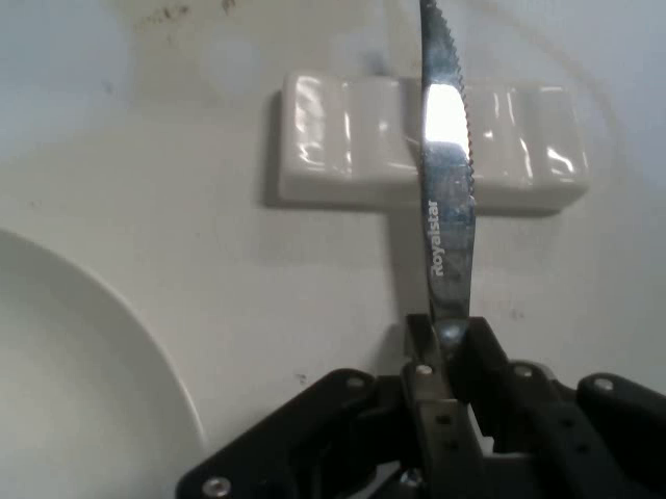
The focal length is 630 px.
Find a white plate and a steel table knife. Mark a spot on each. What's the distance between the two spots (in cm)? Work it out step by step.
White plate: pixel (74, 374), depth ≈ 18.2 cm
Steel table knife: pixel (444, 199), depth ≈ 19.5 cm
Offset across the image ≈ 12.0 cm
Depth offset = 19.5 - 18.2 = 1.3 cm
Distance = sqrt(offset across the image^2 + depth offset^2) = sqrt(12.0^2 + 1.3^2) = 12.1 cm
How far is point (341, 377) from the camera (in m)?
0.14
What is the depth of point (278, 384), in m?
0.20
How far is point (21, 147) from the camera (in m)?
0.21
